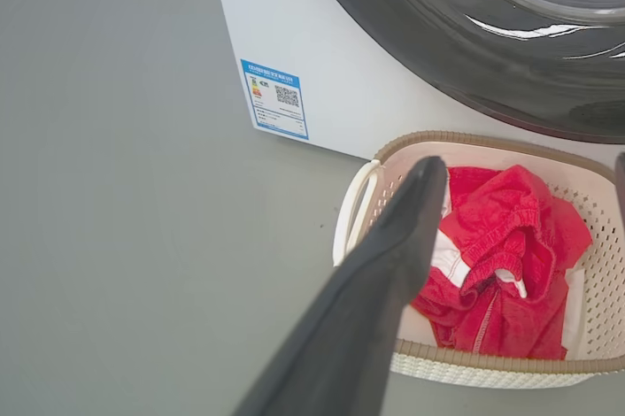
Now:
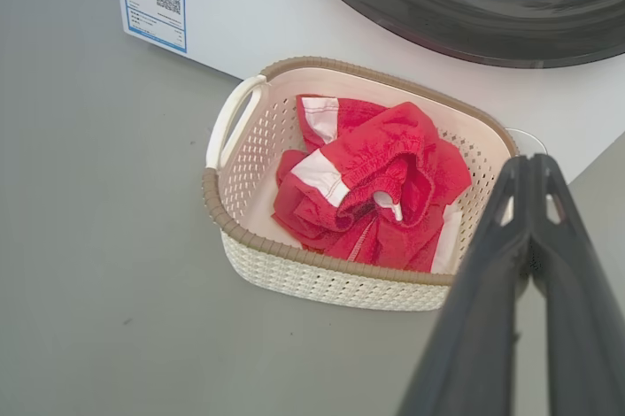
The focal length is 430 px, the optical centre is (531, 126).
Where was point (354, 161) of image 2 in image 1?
[471, 236]
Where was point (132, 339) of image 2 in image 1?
out of view
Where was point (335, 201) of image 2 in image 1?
[457, 281]
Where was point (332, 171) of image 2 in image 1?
[451, 248]
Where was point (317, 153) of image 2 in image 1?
[435, 230]
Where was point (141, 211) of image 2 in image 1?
[284, 299]
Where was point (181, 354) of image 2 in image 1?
out of view
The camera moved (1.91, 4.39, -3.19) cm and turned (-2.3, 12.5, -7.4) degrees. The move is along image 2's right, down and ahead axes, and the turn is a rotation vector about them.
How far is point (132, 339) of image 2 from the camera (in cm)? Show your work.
In image 1: out of view, so can't triangulate
Estimated depth ≈ 37.4 cm
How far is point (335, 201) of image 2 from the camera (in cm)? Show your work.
In image 1: (457, 281)
Lens distortion: small
Without the rotation = (457, 281) rotated by (2.3, -12.5, 7.4) degrees = (337, 254)
Parallax in y = 254 - 201 = 53 px
Pixels from centre = 254 - 126 = 128 px
Depth = (focal length × move down - pixels from centre × move ahead) / parallax = (430 × 4.39 - 128 × (-3.19)) / 53 = (1887.7 - (-408.32)) / 53 = 2296.02 / 53 = 43.3 cm
